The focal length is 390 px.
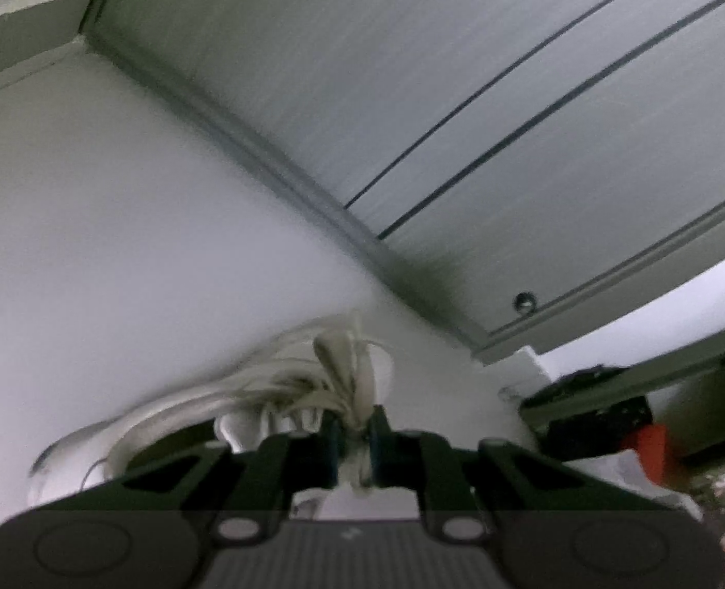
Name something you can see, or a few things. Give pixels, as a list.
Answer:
- white sneaker (231, 400)

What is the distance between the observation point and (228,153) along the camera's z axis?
392 millimetres

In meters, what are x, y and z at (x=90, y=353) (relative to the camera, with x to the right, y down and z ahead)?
(-0.198, 0.039, 0.226)

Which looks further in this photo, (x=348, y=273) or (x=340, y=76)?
(x=348, y=273)

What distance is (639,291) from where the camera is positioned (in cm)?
37.5

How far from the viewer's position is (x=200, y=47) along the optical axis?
0.33m

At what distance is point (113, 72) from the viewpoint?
33.3cm

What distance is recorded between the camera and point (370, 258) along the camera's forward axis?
0.44m

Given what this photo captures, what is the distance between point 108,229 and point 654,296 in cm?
58.8

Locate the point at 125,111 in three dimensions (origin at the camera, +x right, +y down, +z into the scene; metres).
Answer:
(-0.265, -0.214, 0.338)

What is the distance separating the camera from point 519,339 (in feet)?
1.56

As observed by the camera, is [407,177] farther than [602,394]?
No

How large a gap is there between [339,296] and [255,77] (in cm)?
25.6

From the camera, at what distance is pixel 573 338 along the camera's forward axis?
0.45 meters

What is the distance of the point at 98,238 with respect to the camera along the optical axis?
26.6 centimetres

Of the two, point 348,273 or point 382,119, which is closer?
point 382,119

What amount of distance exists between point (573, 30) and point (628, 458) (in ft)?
1.51

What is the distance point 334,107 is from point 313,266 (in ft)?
0.56
